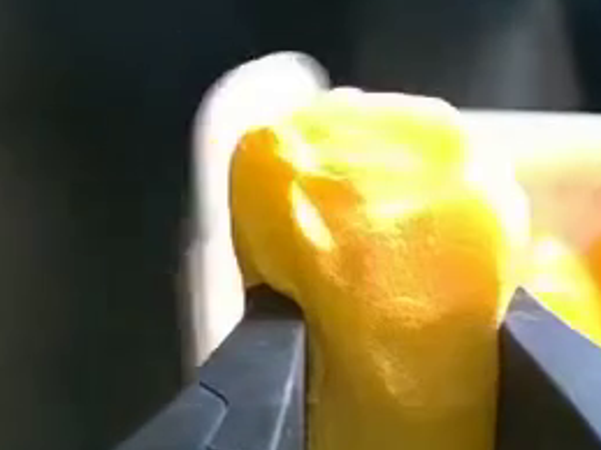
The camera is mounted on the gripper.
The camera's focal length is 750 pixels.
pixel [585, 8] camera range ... 31.8 cm.
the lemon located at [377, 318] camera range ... 8.6 cm.
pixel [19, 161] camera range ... 23.7 cm.
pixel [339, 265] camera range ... 8.7 cm.
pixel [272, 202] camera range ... 9.3 cm.
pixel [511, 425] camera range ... 8.6 cm.
